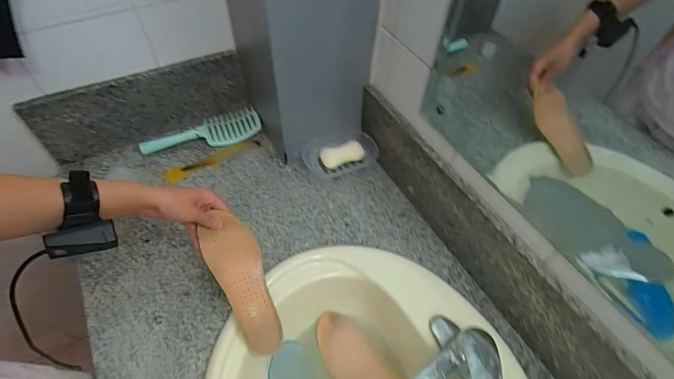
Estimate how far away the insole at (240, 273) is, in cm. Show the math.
Edges: (211, 213), (279, 347)
True size across the line of sight ≈ 23.3 cm
Size in the image = √((279 − 211)² + (347 − 213)²) = 150 px
Focal length ≈ 360 px
Depth = focal length × true size ÷ size in the image = 360 × 23.3 ÷ 150 = 55.9 cm
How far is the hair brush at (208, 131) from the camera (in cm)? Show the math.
Edges: (143, 155), (260, 119)
True size across the line of sight ≈ 27.0 cm
Size in the image = √((260 − 143)² + (155 − 119)²) = 122 px
Depth = focal length × true size ÷ size in the image = 360 × 27.0 ÷ 122 = 79.7 cm
